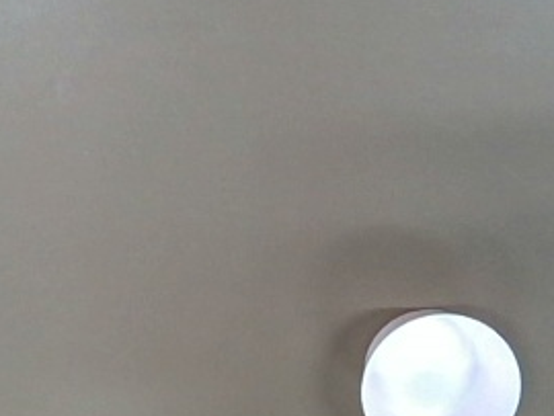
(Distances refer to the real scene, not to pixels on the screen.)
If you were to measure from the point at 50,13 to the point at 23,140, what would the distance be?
0.327ft

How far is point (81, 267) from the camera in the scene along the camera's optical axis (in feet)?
2.041

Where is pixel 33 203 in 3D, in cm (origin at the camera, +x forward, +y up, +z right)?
(60.8, 0.3, -19.1)

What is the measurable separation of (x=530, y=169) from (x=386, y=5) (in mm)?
169

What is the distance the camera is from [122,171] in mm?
609

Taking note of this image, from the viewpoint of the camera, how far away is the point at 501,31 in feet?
2.006

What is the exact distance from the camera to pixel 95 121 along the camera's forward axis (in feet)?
1.963

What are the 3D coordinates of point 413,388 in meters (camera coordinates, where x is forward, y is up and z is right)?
(0.663, -0.144, 0.107)

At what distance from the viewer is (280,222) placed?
0.629 meters

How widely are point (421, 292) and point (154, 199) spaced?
0.734 ft

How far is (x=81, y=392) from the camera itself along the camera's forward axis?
64.5cm

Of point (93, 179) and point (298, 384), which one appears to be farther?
point (298, 384)

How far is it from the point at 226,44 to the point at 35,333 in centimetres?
27.7

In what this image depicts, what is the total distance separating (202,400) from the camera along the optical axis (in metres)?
0.655

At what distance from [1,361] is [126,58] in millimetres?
268

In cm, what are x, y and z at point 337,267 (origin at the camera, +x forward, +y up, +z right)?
(64.1, -4.6, 4.6)

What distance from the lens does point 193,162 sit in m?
0.612

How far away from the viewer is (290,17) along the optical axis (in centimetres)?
59.5

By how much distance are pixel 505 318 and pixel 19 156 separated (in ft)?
1.330

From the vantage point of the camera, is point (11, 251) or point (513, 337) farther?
point (513, 337)

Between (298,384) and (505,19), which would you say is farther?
(298,384)
